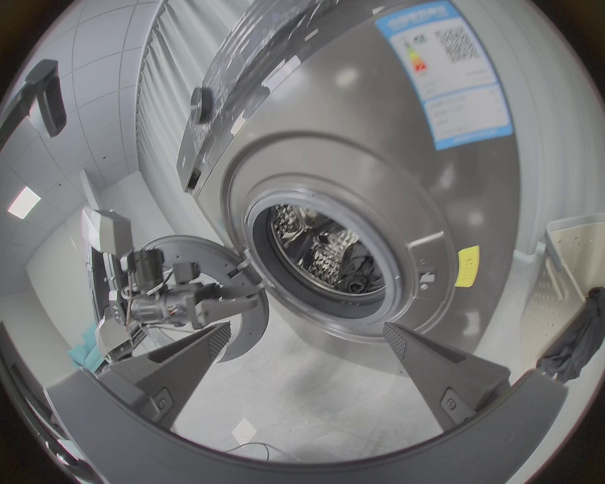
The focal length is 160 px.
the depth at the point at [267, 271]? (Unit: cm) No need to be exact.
41 cm

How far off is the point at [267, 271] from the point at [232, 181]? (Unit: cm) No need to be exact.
23 cm

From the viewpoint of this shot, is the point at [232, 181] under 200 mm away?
no

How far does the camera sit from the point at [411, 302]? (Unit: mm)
201 mm

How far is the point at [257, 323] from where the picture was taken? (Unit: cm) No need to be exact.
45 cm

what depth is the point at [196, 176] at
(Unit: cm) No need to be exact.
32 cm

